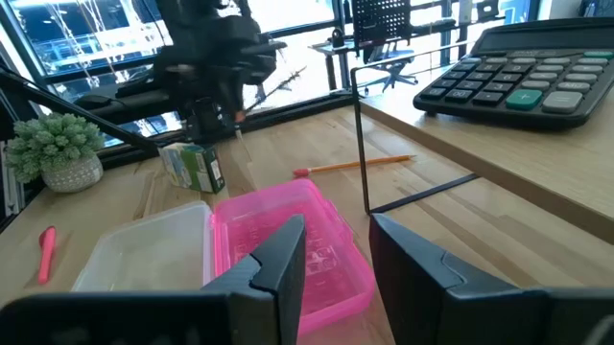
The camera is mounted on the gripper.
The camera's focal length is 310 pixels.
The estimated depth of the spot at pixel (222, 31) from the camera is 45.7 cm.
Of the spot at pixel (429, 37) and the spot at pixel (594, 89), the one in front from the camera's view is the spot at pixel (594, 89).
The z-distance from the camera to the spot at pixel (200, 70) is 48.2 cm.
The depth offset of the spot at pixel (498, 151) relative to the spot at pixel (399, 331) is 10.5 cm.
From the spot at pixel (399, 331) to the spot at pixel (222, 31) it is 47.9 cm.
The spot at pixel (396, 198) sits 40.9 cm from the camera.
